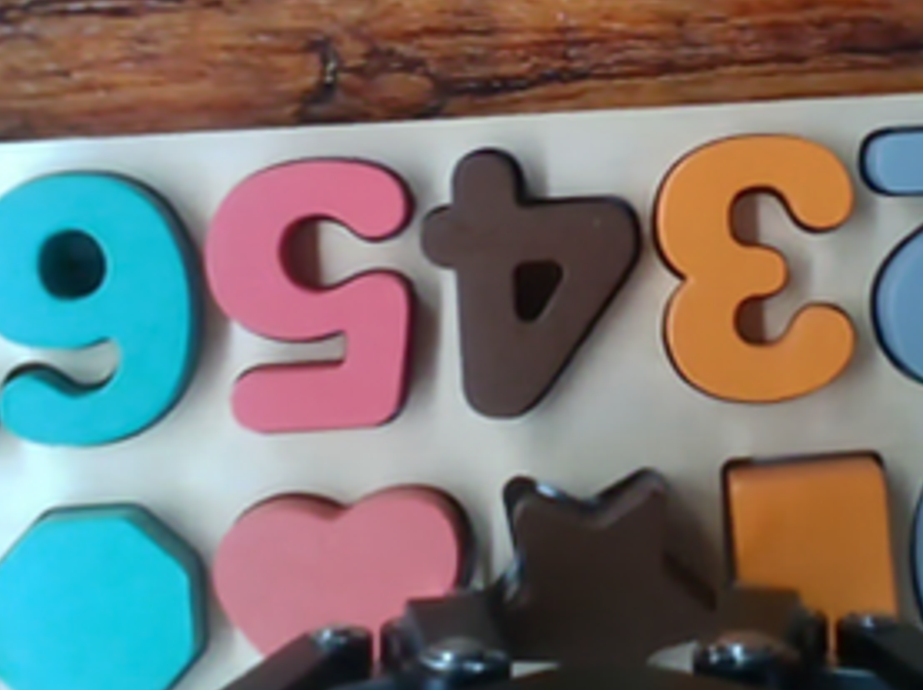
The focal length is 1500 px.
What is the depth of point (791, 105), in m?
0.264
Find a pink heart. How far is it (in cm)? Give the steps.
Location: (321, 561)
Endpoints: (214, 585), (463, 539)
Size in pixels = sqrt((463 - 214)**2 + (585 - 539)**2) = 253 px
Real size ~ 4.1 cm
Distance from the camera = focal length * real size / size in pixels = 1500 * 4.1 / 253 = 24.3 cm
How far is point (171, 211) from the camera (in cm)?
25.0
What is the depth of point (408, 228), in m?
0.252
